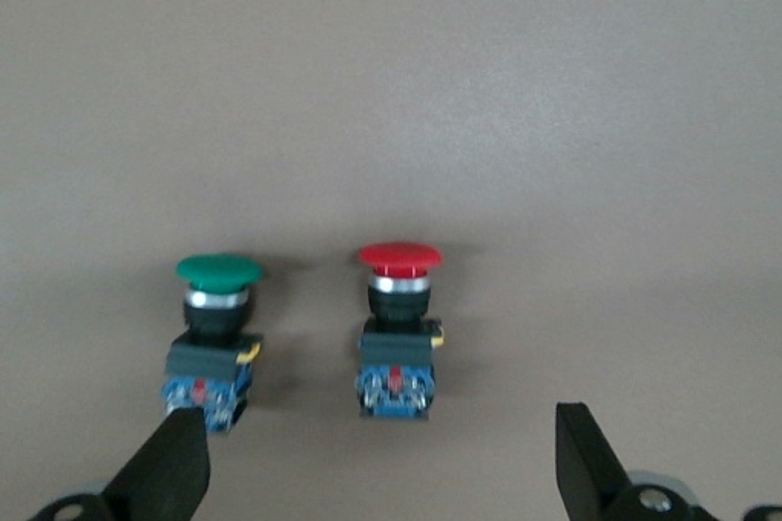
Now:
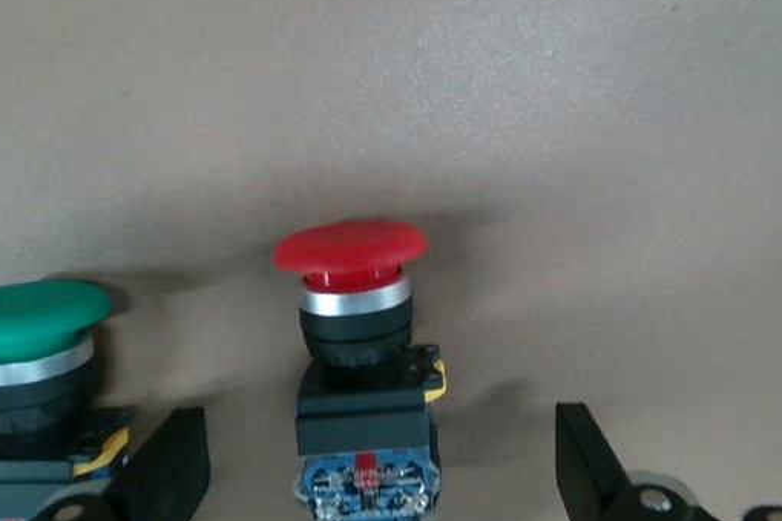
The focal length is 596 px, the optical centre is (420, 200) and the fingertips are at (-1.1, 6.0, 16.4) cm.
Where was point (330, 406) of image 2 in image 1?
[379, 339]
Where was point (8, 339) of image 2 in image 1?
[213, 281]
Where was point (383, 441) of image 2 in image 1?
[406, 362]
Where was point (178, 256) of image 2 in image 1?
[298, 250]
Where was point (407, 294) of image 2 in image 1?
[428, 285]
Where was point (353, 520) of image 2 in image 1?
[384, 405]
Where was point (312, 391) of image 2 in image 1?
[370, 330]
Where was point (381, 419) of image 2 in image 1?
[406, 350]
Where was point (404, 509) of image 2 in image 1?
[412, 402]
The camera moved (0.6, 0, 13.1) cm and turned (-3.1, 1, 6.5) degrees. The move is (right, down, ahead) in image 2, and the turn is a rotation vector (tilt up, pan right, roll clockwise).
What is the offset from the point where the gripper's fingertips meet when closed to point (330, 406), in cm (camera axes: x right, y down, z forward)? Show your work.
In image 1: (379, 339)
Lens distortion: small
Corrected for the turn = (379, 339) rotated by (3.1, -1, -6.5) degrees = (383, 310)
Parallax in y = 310 − 406 = -96 px
Pixels from centre = 310 − 200 = 110 px
Depth = (focal length × move down − pixels from centre × move ahead) ÷ parallax = (596 × 0 − 110 × 13.1) ÷ (-96) = (0 − 1441) ÷ (-96) = -1441 ÷ (-96) = 15.0 cm
Right of the camera = (x − centre x) × depth ÷ focal length = (330 − 420) × 15.0 ÷ 596 = -2.3 cm
Down from the camera = (y − centre y) × depth ÷ focal length = (406 − 200) × 15.0 ÷ 596 = 5.2 cm
From the fingertips = (right, down, depth) − fingertips = (-2.3, 5.2, 15.0) − (-1.1, 6.0, 16.4) = (-1.2, -0.8, -1.4) cm
Between the fingers? yes
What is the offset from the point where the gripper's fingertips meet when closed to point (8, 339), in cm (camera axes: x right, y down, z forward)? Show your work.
In image 1: (213, 281)
Lens distortion: small
Corrected for the turn = (213, 281) rotated by (3.1, -1, -6.5) degrees = (211, 272)
Parallax in x = 211 − 8 = 203 px
Pixels from centre = 211 − 420 = -209 px
Depth = (focal length × move right − pixels from centre × move ahead) ÷ parallax = (596 × 0.6 − (-209) × 13.1) ÷ 203 = (357.6 − (-2737.9)) ÷ 203 = 3095.5 ÷ 203 = 15.2 cm
Right of the camera = (x − centre x) × depth ÷ focal length = (8 − 420) × 15.2 ÷ 596 = -10.5 cm
Down from the camera = (y − centre y) × depth ÷ focal length = (339 − 200) × 15.2 ÷ 596 = 3.5 cm
From the fingertips = (right, down, depth) − fingertips = (-10.5, 3.5, 15.2) − (-1.1, 6.0, 16.4) = (-9.4, -2.5, -1.2) cm
Between the fingers? no
